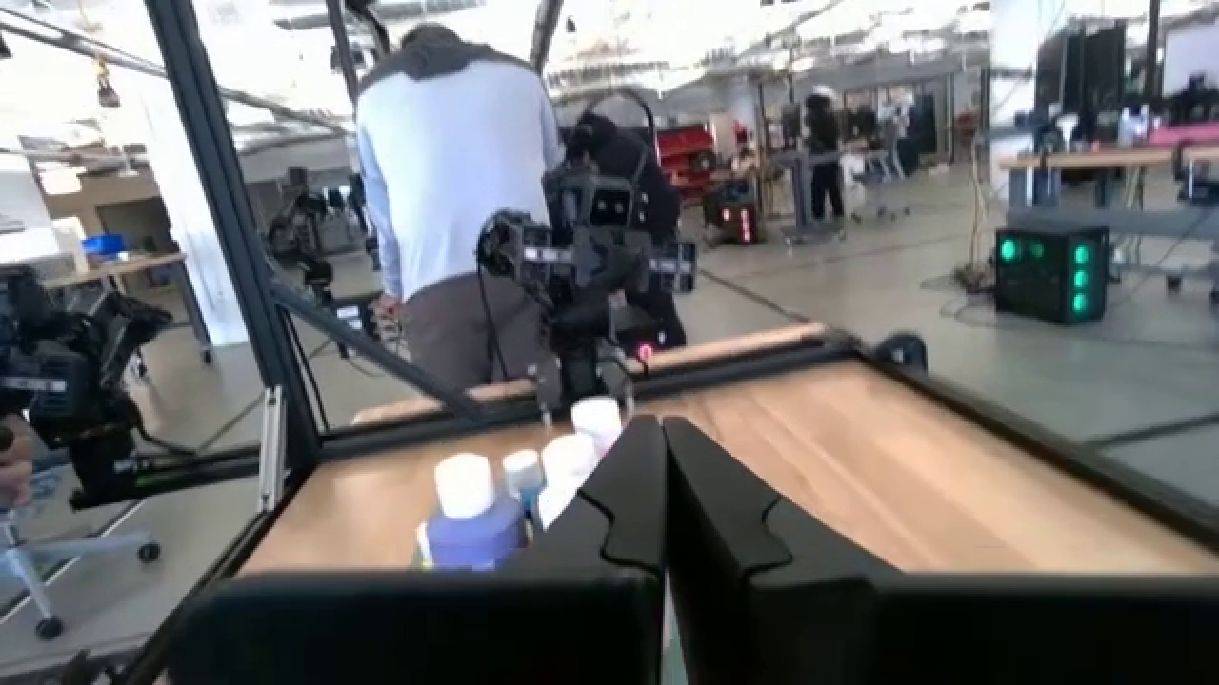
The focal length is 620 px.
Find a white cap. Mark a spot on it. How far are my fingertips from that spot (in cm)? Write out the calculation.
Where the fingertips would meet: pixel (666, 442), depth ≈ 10.9 cm
White cap: pixel (463, 472), depth ≈ 30.8 cm
Ahead = object depth - fingertip depth = 30.8 - 10.9 = 19.9 cm
Right of the fingertips ≈ -8.1 cm
Down from the fingertips ≈ 4.9 cm
Straight-line distance = √(ahead² + right² + down²) = √(19.9² + (-8.1)² + 4.9²) = 22.0 cm
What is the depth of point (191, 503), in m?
2.67
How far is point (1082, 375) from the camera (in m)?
2.54
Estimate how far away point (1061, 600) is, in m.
0.04
